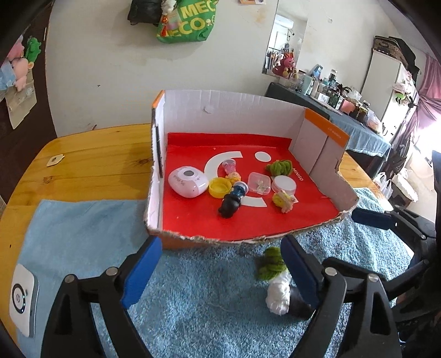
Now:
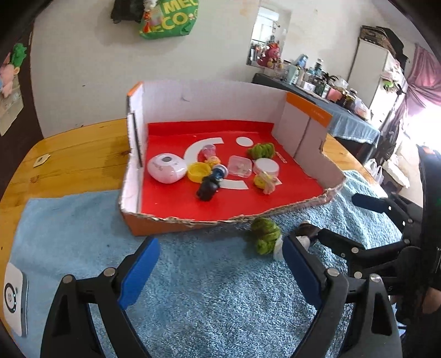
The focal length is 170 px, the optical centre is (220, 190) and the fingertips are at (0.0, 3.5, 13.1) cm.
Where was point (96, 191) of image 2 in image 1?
[113, 200]
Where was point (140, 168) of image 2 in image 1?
[161, 179]
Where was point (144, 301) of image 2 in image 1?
[163, 312]
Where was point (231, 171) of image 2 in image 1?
[250, 188]
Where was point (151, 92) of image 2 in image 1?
[173, 102]
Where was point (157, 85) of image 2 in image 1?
[179, 95]
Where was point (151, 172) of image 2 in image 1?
[172, 185]
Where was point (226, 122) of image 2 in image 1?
[246, 136]
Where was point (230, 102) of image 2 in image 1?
[250, 115]
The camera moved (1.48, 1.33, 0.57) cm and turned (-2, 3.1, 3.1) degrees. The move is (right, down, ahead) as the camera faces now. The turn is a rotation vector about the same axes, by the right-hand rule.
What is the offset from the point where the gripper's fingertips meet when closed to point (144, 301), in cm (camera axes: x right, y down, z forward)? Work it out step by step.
Same point in image 1: (163, 312)
Lens distortion: too large to triangulate
Depth ~ 11.3 cm
Right of the camera ~ -6.7 cm
Down from the camera ~ 9.6 cm
Offset = (right, down, depth) - fingertips = (-6.7, 9.6, 11.3) - (0.0, 3.5, 13.1) = (-6.7, 6.1, -1.8) cm
Would closing now pinch that exact spot? no
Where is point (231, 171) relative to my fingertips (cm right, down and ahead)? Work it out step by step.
Same point in image 1: (250, 188)
Lens distortion: small
Corrected for the turn = (250, 188) rotated by (2, -3.1, -3.1) degrees = (240, 181)
Parallax in y = 181 - 171 = 10 px
Pixels from centre = 181 - 190 = -9 px
Depth = (focal length * move down - pixels from centre * move ahead) / parallax = (170 * 1.33 - (-9) * 0.57) / 10 = (226.1 - (-5.13)) / 10 = 231.23 / 10 = 23.1 cm
Right of the camera ~ 1.4 cm
Down from the camera ~ -2.7 cm
Offset = (right, down, depth) - fingertips = (1.4, -2.7, 23.1) - (0.0, 3.5, 13.1) = (1.4, -6.2, 10.0) cm
Would closing now pinch that exact spot? no
